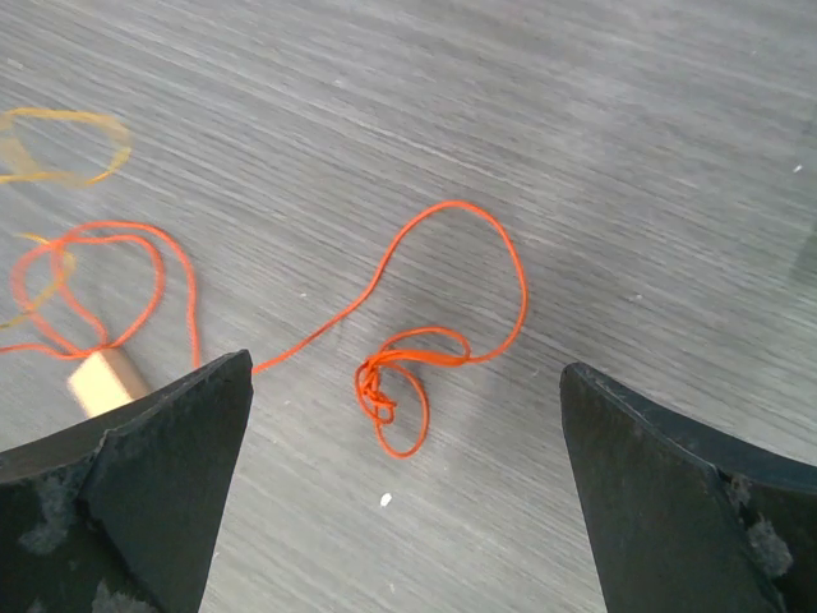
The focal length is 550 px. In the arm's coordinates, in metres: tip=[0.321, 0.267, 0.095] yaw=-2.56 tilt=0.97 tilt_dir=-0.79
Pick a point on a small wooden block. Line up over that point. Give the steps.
Small wooden block: pixel (107, 383)
Where the gripper would land: (462, 361)
Offset right in the image ≈ -0.169 m
Offset up in the image ≈ -0.013 m
Image right, in the arm's axes = (cos(yaw), sin(yaw)) = (cos(-2.56), sin(-2.56)) = (-0.836, -0.549)
Image up, in the arm's axes = (-sin(yaw), cos(yaw)) = (0.549, -0.836)
Move = offset right × image right + offset up × image up = -0.169 × (-0.836, -0.549) + (-0.013) × (0.549, -0.836) = (0.134, 0.104) m
Target = tip + move = (0.321, 0.267) + (0.134, 0.104) = (0.455, 0.371) m
Length of the move = √(0.134² + 0.104²) = 0.170 m
Lined up before moving (within 0.02 m)? 0.170 ≥ 0.02, so no
